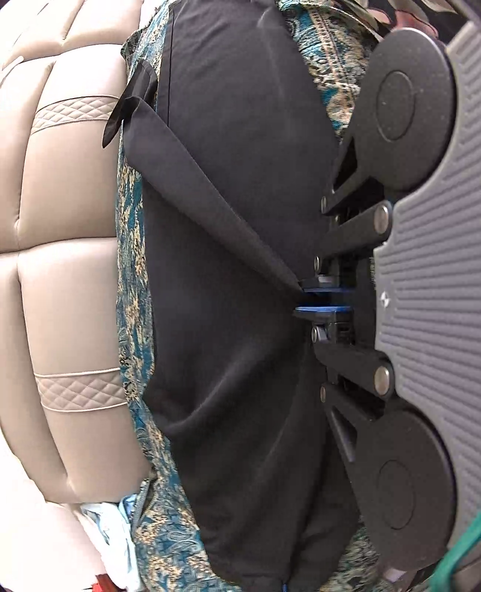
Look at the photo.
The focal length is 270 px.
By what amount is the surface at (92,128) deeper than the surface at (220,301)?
296 mm
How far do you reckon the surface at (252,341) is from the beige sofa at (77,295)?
474 mm
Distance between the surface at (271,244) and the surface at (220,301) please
55 mm
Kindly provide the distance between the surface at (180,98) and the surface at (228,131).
85 mm
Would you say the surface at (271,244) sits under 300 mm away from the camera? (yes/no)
Yes
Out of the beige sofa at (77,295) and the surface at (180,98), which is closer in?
The surface at (180,98)
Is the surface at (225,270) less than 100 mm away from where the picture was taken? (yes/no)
No
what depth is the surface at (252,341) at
177 mm
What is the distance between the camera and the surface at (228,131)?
174 mm
